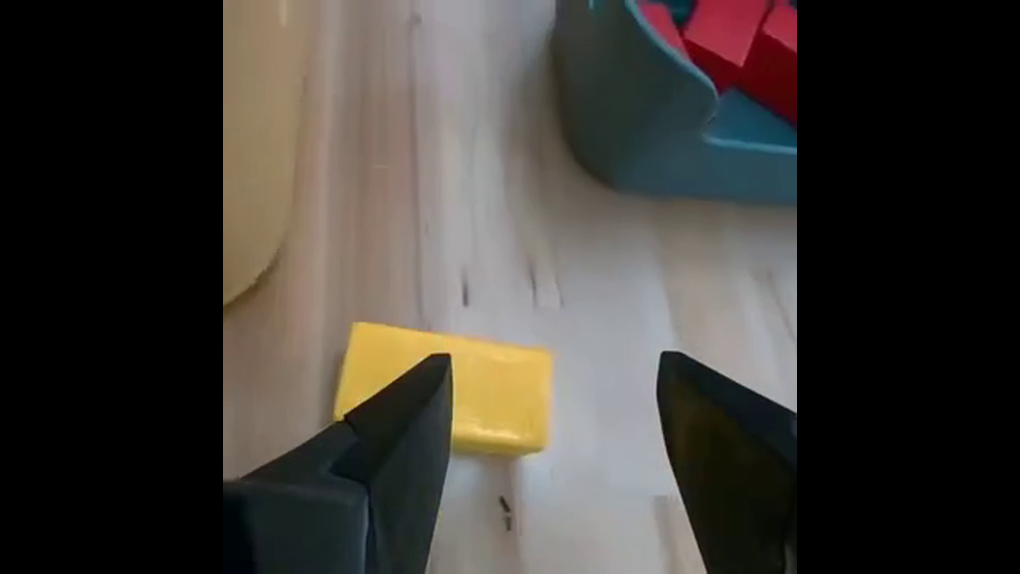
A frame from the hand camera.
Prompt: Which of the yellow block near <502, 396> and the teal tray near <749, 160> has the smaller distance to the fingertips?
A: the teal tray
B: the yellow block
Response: B

